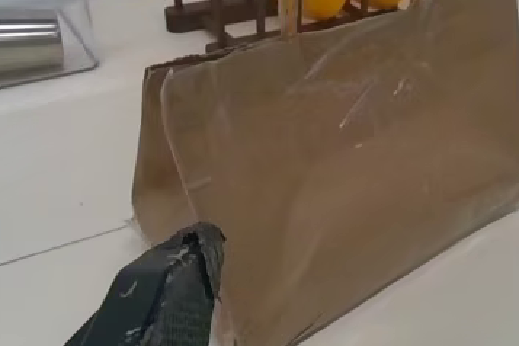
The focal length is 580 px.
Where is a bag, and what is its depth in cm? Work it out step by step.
Location: (345, 150)
Edge pixels: (307, 33), (374, 292)
Span in pixels = sqrt((374 - 307)^2 + (292 - 33)^2) = 268 px
Actual span: about 13.0 cm
Depth = focal length * actual span / span in pixels = 580 * 13.0 / 268 = 28.1 cm
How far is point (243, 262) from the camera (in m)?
0.233
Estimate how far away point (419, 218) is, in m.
0.293
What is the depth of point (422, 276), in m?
0.308
